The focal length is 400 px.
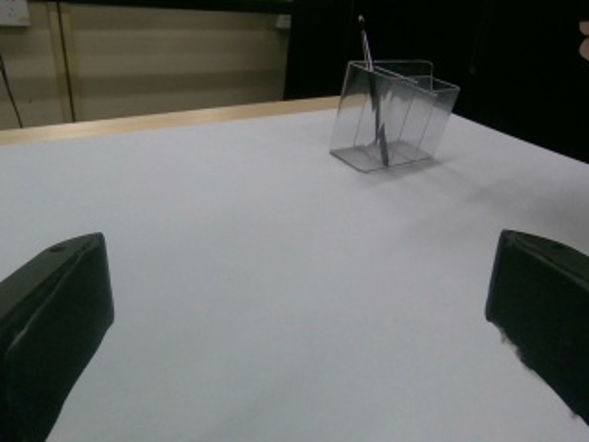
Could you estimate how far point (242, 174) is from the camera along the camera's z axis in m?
0.385

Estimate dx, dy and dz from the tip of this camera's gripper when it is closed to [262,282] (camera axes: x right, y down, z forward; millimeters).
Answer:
(-21, 33, 148)

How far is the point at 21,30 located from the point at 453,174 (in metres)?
1.326

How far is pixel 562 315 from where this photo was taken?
0.248 ft

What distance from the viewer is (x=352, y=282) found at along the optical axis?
0.279 metres

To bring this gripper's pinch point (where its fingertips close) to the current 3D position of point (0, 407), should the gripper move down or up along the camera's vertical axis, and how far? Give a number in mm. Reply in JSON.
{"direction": "down", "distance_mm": 19}

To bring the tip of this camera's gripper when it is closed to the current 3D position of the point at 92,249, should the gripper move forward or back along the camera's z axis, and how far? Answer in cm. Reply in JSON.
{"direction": "back", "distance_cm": 3.5}

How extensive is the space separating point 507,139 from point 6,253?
633 millimetres

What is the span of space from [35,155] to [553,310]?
0.398 meters

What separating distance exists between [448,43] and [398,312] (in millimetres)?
1077

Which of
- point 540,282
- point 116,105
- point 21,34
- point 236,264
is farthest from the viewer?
point 116,105

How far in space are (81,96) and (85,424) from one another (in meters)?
1.478

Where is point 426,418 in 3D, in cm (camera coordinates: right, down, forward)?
(6.5, 9.8, 20.3)

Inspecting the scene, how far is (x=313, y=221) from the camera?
33.4 cm

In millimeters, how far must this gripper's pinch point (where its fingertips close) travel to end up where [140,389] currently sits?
124

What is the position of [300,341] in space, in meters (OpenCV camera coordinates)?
(0.003, 0.068, 0.228)

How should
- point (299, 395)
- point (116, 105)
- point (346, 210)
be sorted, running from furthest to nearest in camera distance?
point (116, 105)
point (346, 210)
point (299, 395)

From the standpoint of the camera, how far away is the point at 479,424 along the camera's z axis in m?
0.206

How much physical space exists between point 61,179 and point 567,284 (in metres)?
0.351

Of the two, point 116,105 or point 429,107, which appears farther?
point 116,105

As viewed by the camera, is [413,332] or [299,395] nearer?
[299,395]

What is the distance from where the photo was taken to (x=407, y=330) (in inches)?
9.89

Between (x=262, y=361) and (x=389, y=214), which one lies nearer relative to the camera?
(x=262, y=361)

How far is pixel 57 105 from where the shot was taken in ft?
4.334

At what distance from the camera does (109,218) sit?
0.290m

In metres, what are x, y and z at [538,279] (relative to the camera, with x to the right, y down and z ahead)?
(0.047, 0.011, 0.081)

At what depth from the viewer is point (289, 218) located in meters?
0.333
